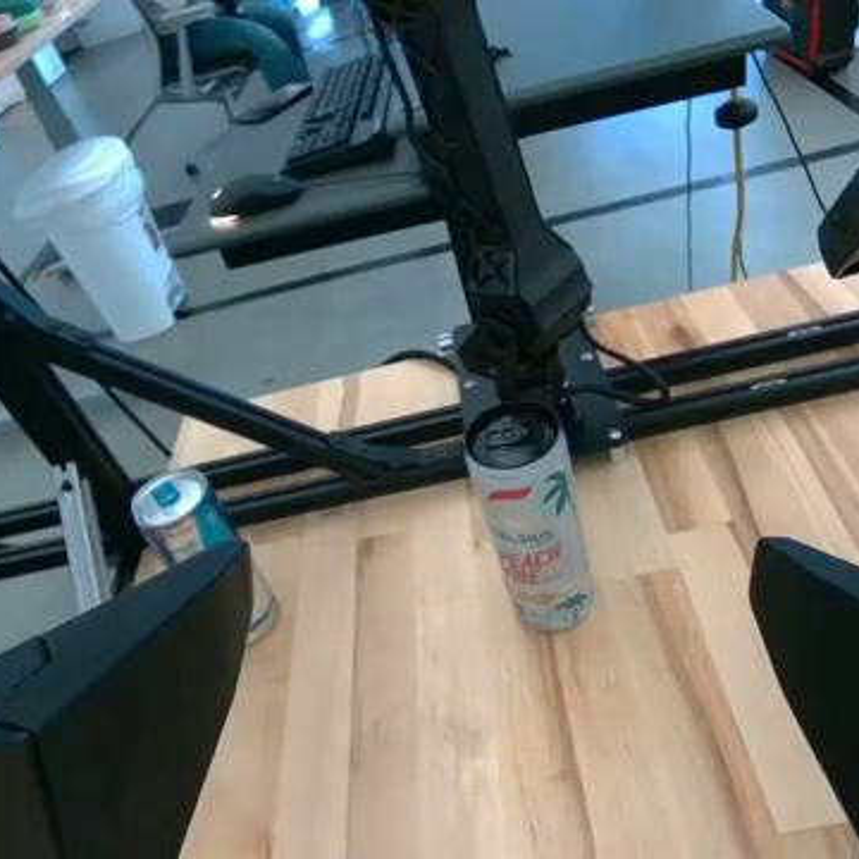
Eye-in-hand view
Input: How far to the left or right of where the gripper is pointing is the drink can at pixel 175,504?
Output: 0.177 m to the left
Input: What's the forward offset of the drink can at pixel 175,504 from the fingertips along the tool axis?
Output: 0.350 m
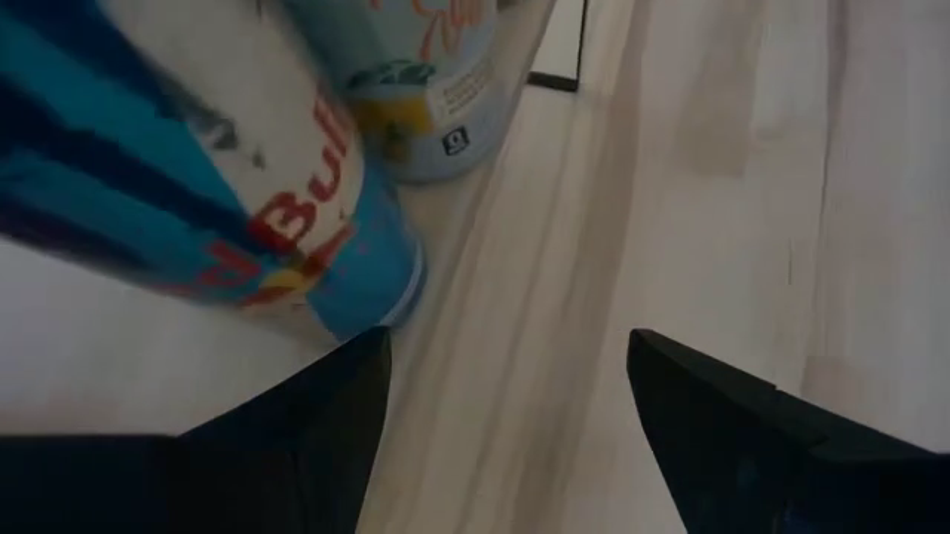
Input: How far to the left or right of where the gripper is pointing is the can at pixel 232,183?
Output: 0.044 m to the left
